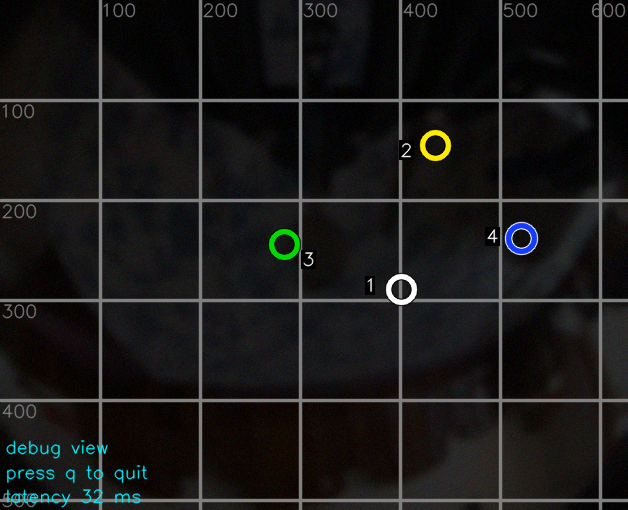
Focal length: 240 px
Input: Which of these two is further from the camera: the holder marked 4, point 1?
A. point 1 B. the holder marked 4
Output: A
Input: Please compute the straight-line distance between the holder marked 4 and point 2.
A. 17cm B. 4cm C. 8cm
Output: A
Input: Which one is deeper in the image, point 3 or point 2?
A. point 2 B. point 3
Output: A
